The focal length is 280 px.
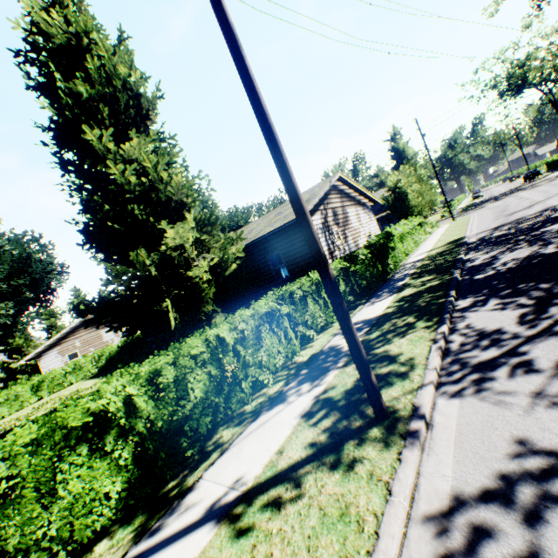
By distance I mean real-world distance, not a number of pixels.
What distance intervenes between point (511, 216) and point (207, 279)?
20.2m

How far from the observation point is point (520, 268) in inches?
332

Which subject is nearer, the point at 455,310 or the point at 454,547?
the point at 454,547

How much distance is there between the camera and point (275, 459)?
169 inches

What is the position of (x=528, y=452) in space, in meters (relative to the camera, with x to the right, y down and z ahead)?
(2.66, 1.84, 2.97)

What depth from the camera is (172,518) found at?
395 cm

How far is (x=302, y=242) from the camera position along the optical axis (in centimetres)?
1391

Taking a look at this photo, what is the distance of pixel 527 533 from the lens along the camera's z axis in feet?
7.62

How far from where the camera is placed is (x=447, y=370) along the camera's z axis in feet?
16.3

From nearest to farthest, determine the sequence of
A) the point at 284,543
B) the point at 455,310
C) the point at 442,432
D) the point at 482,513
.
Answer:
the point at 482,513, the point at 284,543, the point at 442,432, the point at 455,310

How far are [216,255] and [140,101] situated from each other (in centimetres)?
856

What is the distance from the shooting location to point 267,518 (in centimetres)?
332

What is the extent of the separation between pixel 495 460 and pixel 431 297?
20.9 ft

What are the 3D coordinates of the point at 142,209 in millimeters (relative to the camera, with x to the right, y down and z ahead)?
(-6216, -3158, 12711)

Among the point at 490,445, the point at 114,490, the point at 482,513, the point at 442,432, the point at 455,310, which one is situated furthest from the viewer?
the point at 455,310

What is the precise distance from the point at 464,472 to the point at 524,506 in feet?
1.84

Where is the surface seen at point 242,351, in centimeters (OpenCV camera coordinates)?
(-88, 178, 681)

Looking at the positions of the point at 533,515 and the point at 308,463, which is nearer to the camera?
the point at 533,515

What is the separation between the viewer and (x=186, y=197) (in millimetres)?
14312

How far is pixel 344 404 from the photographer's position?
4980 mm

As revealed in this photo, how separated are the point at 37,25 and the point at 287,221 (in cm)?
1394

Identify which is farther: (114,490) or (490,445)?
(114,490)

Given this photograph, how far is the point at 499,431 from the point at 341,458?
6.39 ft
